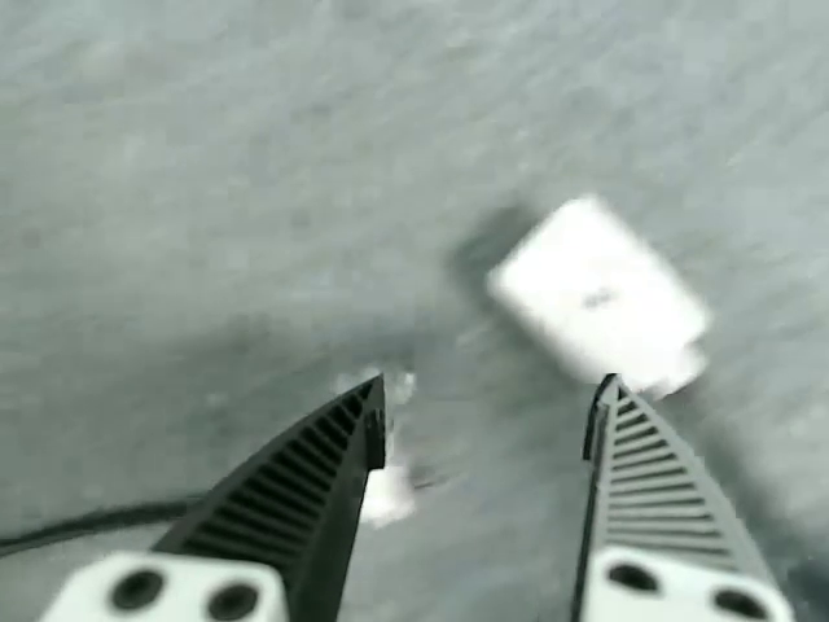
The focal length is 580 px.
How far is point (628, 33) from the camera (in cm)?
17.1
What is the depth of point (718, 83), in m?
0.17
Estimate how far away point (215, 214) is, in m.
0.18
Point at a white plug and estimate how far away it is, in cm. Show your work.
Position in the image: (588, 288)
Opposite edges: (531, 233), (687, 383)
Apparent size = sqrt((687 - 531)**2 + (383 - 233)**2) = 216 px
True size ~ 6.1 cm
Distance = focal length * true size / apparent size = 580 * 6.1 / 216 = 16.4 cm
